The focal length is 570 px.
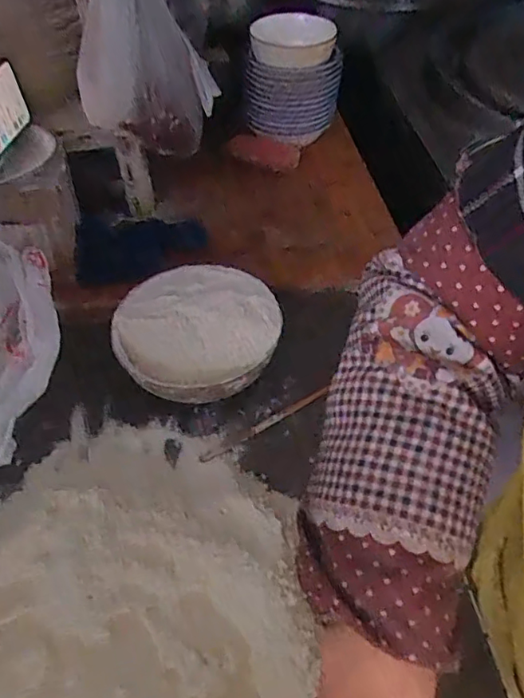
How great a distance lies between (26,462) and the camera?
57.4 cm

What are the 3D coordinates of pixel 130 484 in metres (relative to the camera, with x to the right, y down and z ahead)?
(-0.129, 0.133, 0.551)

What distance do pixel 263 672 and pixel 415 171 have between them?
53.01 inches

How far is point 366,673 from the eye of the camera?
26.3 cm

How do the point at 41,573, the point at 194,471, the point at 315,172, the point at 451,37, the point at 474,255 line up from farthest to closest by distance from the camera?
the point at 451,37
the point at 315,172
the point at 194,471
the point at 41,573
the point at 474,255

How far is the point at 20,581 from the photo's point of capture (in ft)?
1.597

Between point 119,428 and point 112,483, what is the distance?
80mm

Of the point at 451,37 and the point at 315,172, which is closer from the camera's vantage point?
the point at 315,172

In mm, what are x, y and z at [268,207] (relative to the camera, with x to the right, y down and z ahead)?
(10, -219, 888)

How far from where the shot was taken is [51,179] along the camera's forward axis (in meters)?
0.647

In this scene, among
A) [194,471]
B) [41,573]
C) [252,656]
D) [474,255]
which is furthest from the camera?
[194,471]

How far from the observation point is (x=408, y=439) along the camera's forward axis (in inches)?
11.62

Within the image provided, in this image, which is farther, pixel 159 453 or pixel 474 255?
pixel 159 453

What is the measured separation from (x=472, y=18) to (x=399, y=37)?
0.229 m

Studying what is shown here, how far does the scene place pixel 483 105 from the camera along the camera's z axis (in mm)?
1552

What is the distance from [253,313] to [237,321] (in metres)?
0.021

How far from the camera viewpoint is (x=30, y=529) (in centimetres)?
51.2

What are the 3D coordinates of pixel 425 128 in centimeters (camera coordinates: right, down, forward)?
(41.9, -56.4, 149.9)

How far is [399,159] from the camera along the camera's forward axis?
1.495 meters

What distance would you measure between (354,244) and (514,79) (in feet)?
3.555

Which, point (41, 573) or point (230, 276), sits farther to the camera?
point (230, 276)

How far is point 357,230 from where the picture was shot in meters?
0.843
